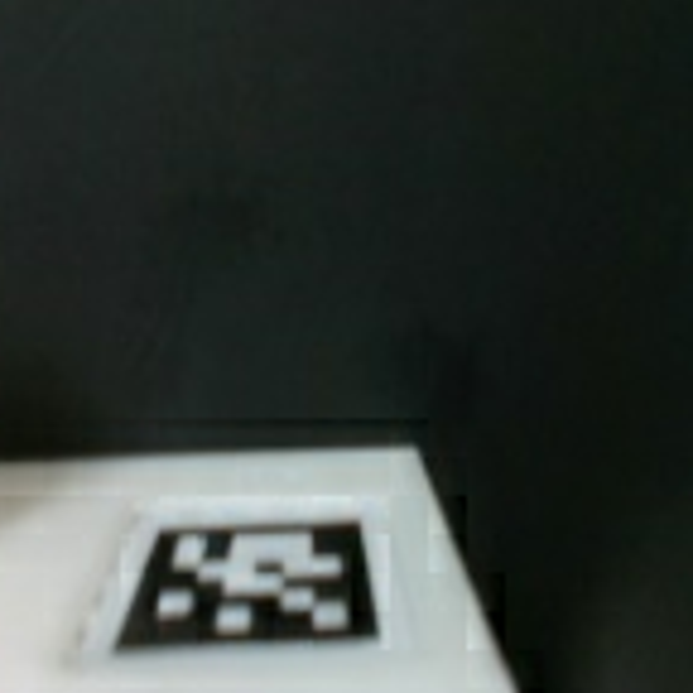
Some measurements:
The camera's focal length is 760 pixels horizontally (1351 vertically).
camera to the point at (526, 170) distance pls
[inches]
approximately 3.5 in

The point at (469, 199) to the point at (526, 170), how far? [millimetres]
approximately 7 mm

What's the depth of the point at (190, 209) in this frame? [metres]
approximately 0.088 m

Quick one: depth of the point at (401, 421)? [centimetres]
approximately 9.2 cm

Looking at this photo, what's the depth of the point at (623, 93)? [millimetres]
approximately 89 mm

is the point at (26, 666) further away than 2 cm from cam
yes

